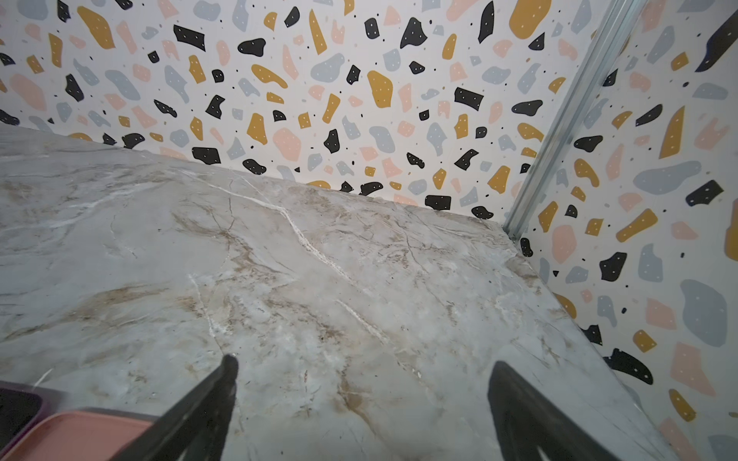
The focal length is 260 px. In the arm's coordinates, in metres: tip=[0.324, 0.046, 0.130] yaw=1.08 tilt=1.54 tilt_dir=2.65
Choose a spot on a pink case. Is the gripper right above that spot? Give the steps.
Pink case: pixel (79, 434)
Spot straight below the gripper: below the image
Error right in the image ≈ -0.153 m
Error up in the image ≈ 0.025 m
Image right, in the arm's axes = (cos(yaw), sin(yaw)) = (cos(1.08), sin(1.08)) = (0.471, 0.882)
Image up, in the arm's axes = (-sin(yaw), cos(yaw)) = (-0.882, 0.471)
Move = error right * image right + error up * image up = -0.153 * (0.471, 0.882) + 0.025 * (-0.882, 0.471) = (-0.094, -0.123) m
New position = tip + move = (0.324, 0.046) + (-0.094, -0.123) = (0.230, -0.077) m
Length of the move = sqrt((-0.094)^2 + (-0.123)^2) = 0.155 m
Lined up (within 0.02 m)? 0.155 >= 0.02, so no
